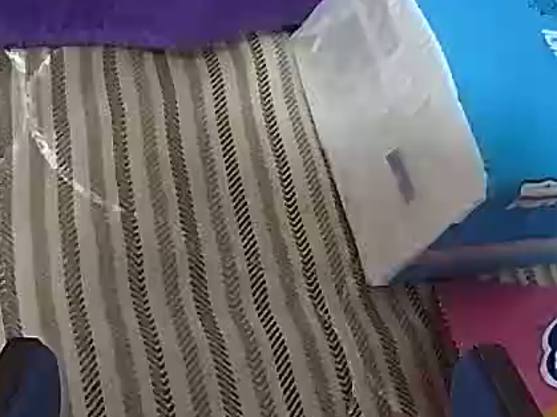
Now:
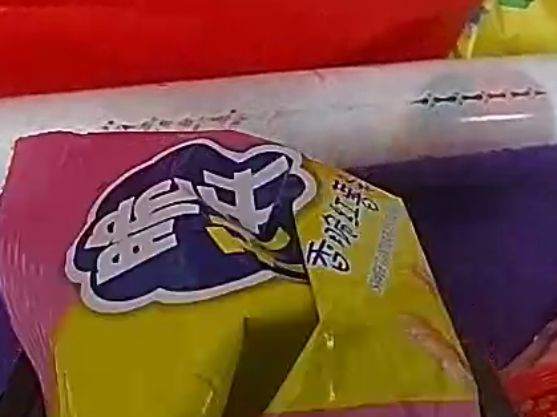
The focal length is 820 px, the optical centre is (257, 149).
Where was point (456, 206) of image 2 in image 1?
out of view
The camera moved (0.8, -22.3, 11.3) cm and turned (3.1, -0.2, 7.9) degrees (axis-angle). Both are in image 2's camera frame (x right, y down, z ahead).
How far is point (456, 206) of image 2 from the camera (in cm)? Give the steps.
Same point in image 1: out of view, so can't triangulate
Depth: about 31.3 cm
